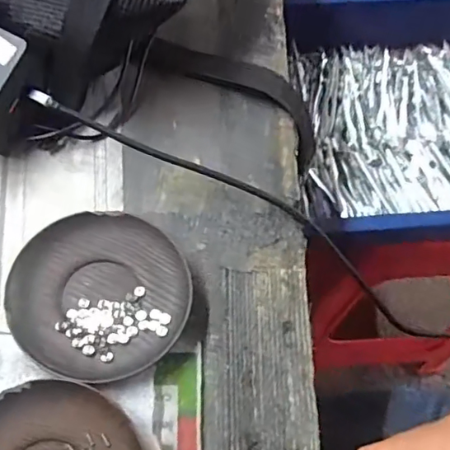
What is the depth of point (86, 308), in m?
0.331
